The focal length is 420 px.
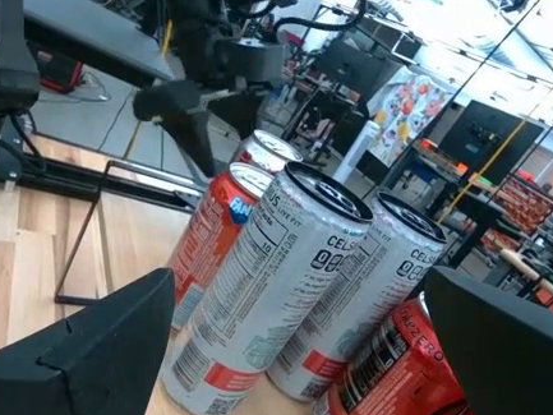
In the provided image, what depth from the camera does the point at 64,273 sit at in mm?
477

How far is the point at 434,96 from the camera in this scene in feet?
17.093

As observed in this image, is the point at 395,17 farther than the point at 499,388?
Yes

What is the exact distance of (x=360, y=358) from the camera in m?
0.262

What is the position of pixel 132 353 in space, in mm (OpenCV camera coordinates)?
(-28, 28, 80)

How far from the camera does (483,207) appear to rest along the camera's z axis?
8.779ft

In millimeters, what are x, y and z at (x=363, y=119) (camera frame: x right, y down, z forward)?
(1012, -1032, 4892)

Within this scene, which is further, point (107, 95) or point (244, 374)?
point (107, 95)

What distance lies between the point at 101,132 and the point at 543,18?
4.193 m

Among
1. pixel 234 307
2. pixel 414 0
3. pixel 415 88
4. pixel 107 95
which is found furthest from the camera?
pixel 415 88

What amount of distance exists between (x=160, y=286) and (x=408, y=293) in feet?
0.686

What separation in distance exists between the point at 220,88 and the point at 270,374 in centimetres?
27.7

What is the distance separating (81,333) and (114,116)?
11.328 feet

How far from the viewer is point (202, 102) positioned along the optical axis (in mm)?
399

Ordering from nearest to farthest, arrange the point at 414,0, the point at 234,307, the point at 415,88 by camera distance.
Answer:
the point at 234,307
the point at 414,0
the point at 415,88

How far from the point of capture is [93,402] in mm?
67

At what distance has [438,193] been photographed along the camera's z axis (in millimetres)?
3257

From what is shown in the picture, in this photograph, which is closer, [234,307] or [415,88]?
[234,307]

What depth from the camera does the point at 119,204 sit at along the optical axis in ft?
1.306

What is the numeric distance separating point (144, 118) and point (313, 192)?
0.246m

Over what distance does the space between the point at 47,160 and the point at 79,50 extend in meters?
0.420

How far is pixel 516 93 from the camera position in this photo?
14.762 ft

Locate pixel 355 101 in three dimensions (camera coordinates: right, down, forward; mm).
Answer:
(914, -1230, 4845)
